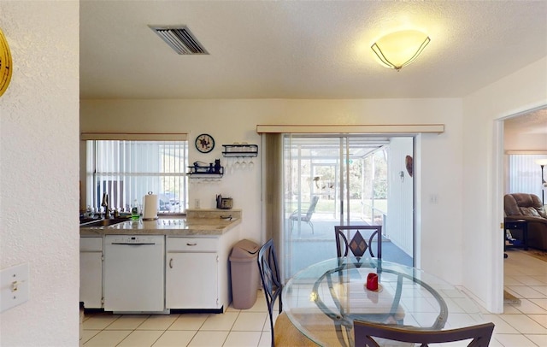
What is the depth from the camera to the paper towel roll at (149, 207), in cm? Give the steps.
Opposite edges: (150, 191), (149, 220)
Actual size across the line of sight ≈ 36.5 cm
Apparent size = √((150 - 149)² + (220 - 191)²) = 29 px
Focal length ≈ 250 px
Depth = focal length · actual size / apparent size = 250 · 36.5 / 29 = 314.7 cm
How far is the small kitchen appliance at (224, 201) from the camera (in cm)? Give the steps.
Opposite edges: (216, 201), (233, 201)
Actual size across the line of sight ≈ 22.8 cm
Apparent size = 233 - 216 = 17 px
Depth = focal length · actual size / apparent size = 250 · 22.8 / 17 = 335.3 cm
